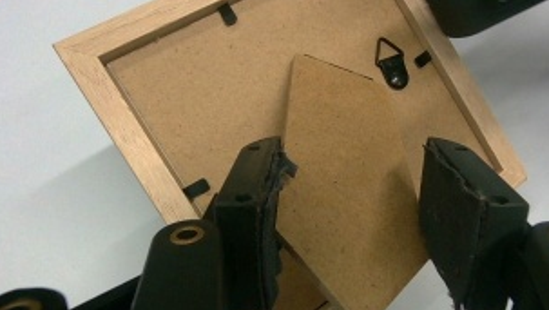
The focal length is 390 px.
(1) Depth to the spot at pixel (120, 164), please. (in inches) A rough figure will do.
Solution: 8 in
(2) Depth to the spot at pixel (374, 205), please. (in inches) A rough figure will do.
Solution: 4 in
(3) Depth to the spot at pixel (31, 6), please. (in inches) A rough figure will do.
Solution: 11 in
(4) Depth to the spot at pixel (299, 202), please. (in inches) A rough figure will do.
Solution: 4 in
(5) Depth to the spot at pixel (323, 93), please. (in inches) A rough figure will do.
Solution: 4 in
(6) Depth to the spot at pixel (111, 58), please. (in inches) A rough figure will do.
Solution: 4 in
